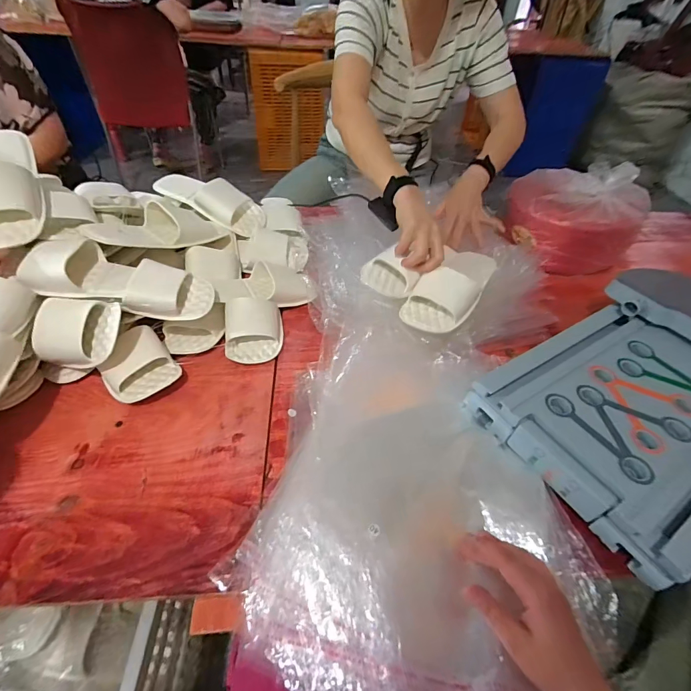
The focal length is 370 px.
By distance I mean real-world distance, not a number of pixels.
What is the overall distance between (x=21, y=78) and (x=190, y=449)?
1196 mm

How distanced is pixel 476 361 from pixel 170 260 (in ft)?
2.028

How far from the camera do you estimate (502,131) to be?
95.5 cm

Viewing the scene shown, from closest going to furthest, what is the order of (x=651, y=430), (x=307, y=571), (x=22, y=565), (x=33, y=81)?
(x=307, y=571), (x=22, y=565), (x=651, y=430), (x=33, y=81)

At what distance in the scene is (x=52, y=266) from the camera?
0.543 metres

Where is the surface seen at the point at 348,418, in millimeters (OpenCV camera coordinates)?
(4, 99, 505)

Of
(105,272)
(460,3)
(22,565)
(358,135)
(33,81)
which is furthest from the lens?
(33,81)

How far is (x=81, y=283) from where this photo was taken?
58.1 cm

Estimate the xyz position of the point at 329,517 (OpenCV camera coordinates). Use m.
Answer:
(-0.018, 0.193, 0.417)

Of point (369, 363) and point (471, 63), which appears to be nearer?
point (369, 363)

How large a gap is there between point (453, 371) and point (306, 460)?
0.292 metres

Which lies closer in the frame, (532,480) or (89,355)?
(532,480)

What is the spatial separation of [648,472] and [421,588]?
327mm

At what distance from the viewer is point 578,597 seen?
42.2 centimetres

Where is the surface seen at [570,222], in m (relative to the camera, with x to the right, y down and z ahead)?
(0.499, -0.272, 0.826)

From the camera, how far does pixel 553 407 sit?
0.534 meters

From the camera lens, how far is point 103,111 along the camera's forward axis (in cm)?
206.4

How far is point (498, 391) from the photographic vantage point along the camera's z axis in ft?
1.766

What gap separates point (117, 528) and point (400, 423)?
14.86 inches

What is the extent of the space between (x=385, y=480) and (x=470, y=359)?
0.280 metres

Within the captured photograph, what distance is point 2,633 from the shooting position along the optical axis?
61.3 centimetres

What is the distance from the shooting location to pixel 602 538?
0.467 meters

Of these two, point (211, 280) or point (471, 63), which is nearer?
point (211, 280)
